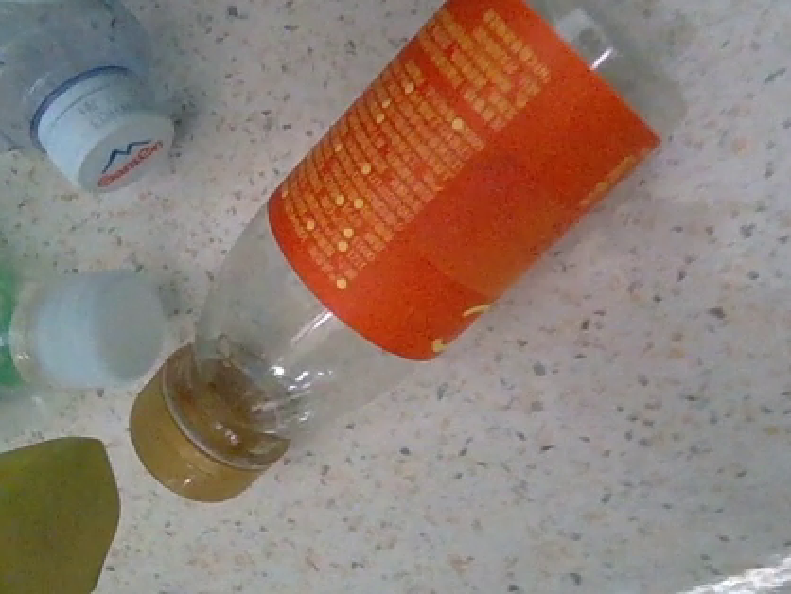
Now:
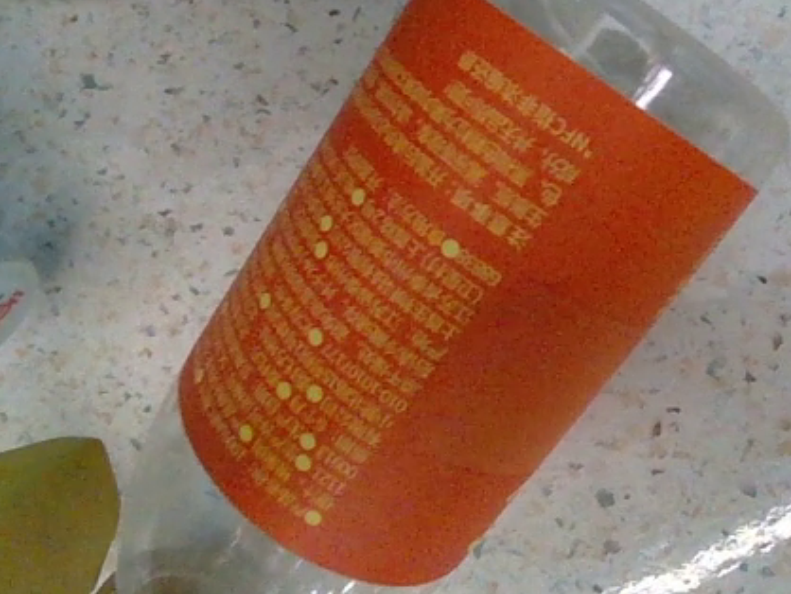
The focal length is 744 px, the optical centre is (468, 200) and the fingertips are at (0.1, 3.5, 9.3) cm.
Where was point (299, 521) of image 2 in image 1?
[333, 284]
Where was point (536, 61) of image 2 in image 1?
[528, 22]
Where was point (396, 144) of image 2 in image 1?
[438, 60]
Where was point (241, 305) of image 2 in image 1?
[321, 151]
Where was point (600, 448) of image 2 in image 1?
[542, 332]
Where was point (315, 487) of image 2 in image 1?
[346, 262]
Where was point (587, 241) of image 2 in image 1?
[538, 133]
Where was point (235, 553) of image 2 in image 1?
[275, 332]
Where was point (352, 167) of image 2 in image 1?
[409, 71]
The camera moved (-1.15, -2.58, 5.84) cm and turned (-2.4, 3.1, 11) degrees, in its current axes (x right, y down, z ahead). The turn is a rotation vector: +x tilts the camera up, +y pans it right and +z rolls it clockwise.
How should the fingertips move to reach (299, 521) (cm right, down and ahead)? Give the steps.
In image 1: (333, 284)
Lens distortion: small
With the camera's turn undone = (333, 284) rotated by (2.4, -3.1, -11) degrees = (308, 282)
Shift in y = 282 - 521 = -239 px
Pixels from centre = 282 - 200 = 82 px
Depth = (focal length * move down - pixels from centre * move ahead) / shift = (744 * (-2.58) - 82 * 5.84) / (-239) = (-1919.52 - 478.88) / (-239) = -2398.4 / (-239) = 10.0 cm
Right of the camera = (x - centre x) * depth / focal length = (299 - 468) * 10.0 / 744 = -2.3 cm
Down from the camera = (y - centre y) * depth / focal length = (521 - 200) * 10.0 / 744 = 4.3 cm
From the fingertips = (right, down, depth) - fingertips = (-2.3, 4.3, 10.0) - (0.1, 3.5, 9.3) = (-2.4, 0.8, 0.7) cm
Would closing now pinch that exact spot? maybe
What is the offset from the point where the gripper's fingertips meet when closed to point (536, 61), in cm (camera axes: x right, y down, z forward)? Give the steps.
In image 1: (528, 22)
Lens distortion: small
With the camera's turn undone = (528, 22) rotated by (2.4, -3.1, -11) degrees = (450, -15)
Shift in x = 450 - 536 = -86 px
Pixels from centre = 450 - 468 = -18 px
Depth = (focal length * move right - pixels from centre * move ahead) / shift = (744 * (-1.15) - (-18) * 5.84) / (-86) = (-855.6 - (-105.12)) / (-86) = -750.48 / (-86) = 8.7 cm
Right of the camera = (x - centre x) * depth / focal length = (536 - 468) * 8.7 / 744 = 0.8 cm
Down from the camera = (y - centre y) * depth / focal length = (61 - 200) * 8.7 / 744 = -1.6 cm
From the fingertips = (right, down, depth) - fingertips = (0.8, -1.6, 8.7) - (0.1, 3.5, 9.3) = (0.7, -5.1, -0.6) cm
Would closing now pinch that exact spot? no
